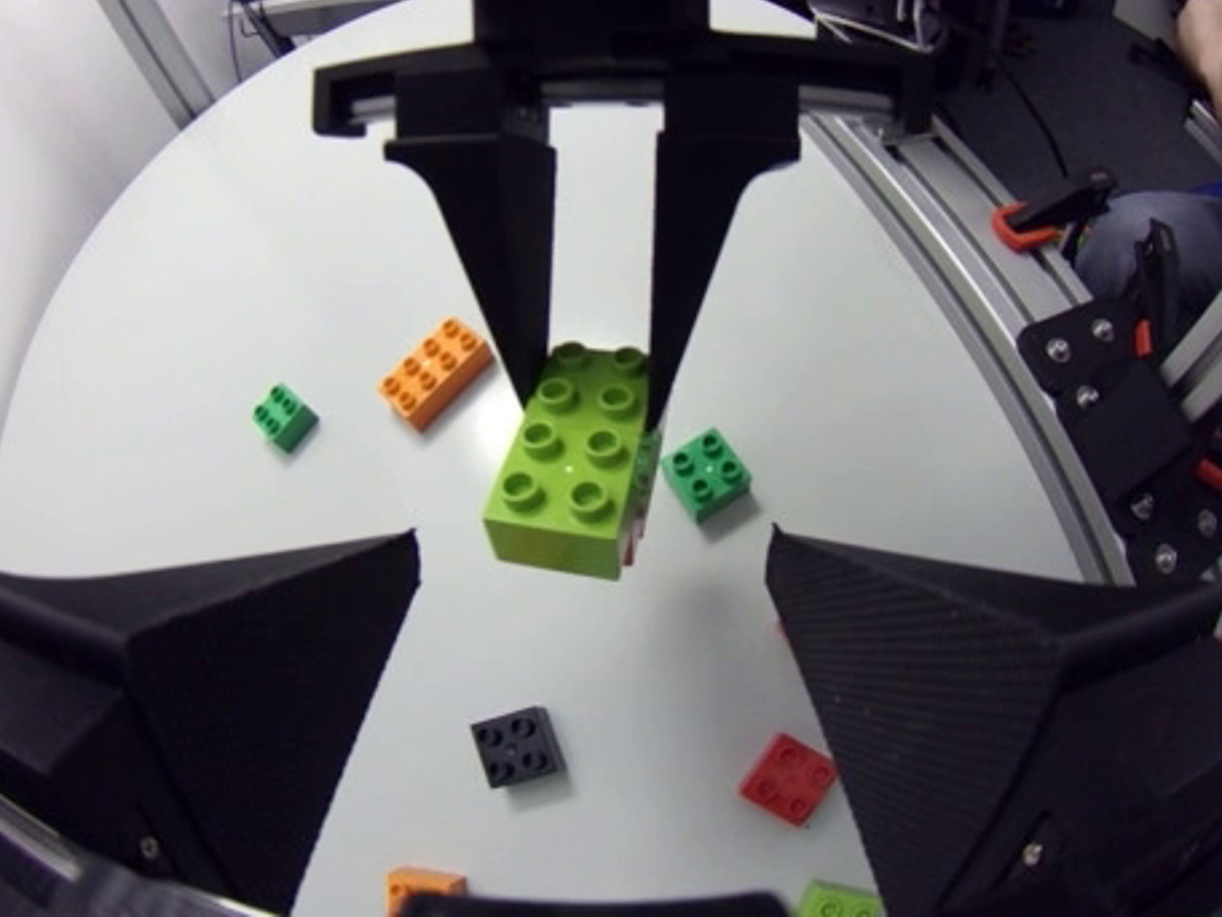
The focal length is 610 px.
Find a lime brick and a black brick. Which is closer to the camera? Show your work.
Lime brick: pixel (574, 462), depth ≈ 14.3 cm
Black brick: pixel (515, 741), depth ≈ 22.7 cm
Comparison: 14.3 < 22.7
Answer: lime brick
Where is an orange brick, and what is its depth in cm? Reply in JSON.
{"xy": [438, 371], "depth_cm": 33.2}
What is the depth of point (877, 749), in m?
0.062
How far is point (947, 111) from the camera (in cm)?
138.2
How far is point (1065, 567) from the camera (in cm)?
22.5
